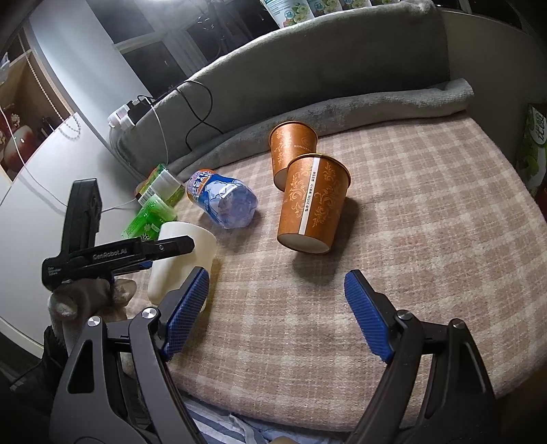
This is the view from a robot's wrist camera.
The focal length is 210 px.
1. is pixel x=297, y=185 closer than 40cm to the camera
yes
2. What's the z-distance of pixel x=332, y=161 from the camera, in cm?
20.1cm
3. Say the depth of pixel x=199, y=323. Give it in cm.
21.9cm
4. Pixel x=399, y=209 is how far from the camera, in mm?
197mm
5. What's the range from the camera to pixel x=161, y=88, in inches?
31.2in
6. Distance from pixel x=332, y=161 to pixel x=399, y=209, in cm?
8.9cm
